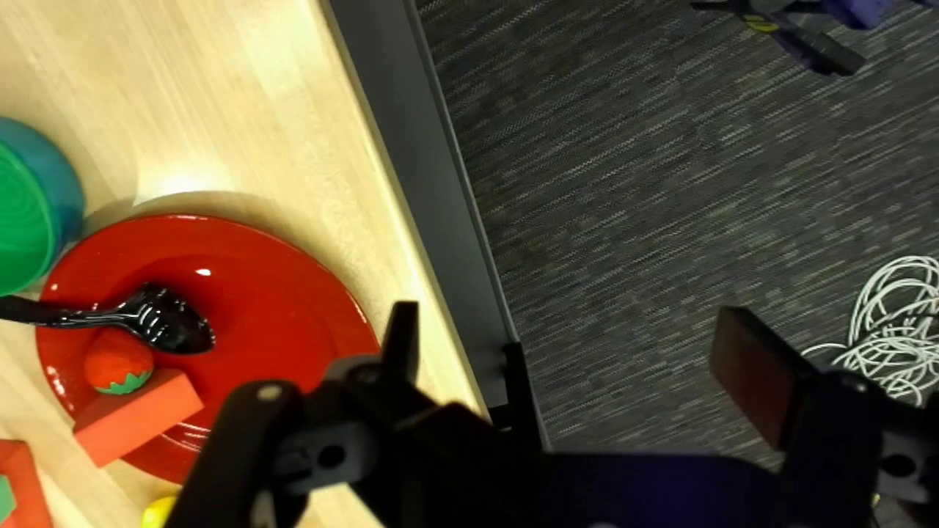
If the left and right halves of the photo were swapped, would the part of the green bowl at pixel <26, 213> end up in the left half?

no

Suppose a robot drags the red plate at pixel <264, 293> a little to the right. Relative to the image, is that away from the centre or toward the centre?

toward the centre

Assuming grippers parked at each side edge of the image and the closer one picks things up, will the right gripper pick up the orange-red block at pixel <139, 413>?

no

